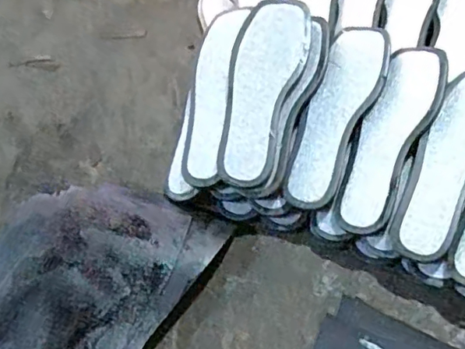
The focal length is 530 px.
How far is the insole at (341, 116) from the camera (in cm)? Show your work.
Endpoints: (370, 28), (301, 208)
Actual size ≈ 22.9 cm
Size in pixels = sqrt((370 - 301)^2 + (208 - 28)^2) = 193 px
Distance = focal length * actual size / size in pixels = 530 * 22.9 / 193 = 62.9 cm
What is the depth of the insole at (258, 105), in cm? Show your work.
Endpoints: (288, 0), (228, 184)
Actual size ≈ 22.9 cm
Size in pixels = sqrt((288 - 228)^2 + (184 - 0)^2) = 194 px
Distance = focal length * actual size / size in pixels = 530 * 22.9 / 194 = 62.6 cm
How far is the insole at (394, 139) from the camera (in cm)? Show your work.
Endpoints: (431, 49), (348, 232)
Actual size ≈ 23.3 cm
Size in pixels = sqrt((431 - 348)^2 + (232 - 49)^2) = 201 px
Distance = focal length * actual size / size in pixels = 530 * 23.3 / 201 = 61.4 cm
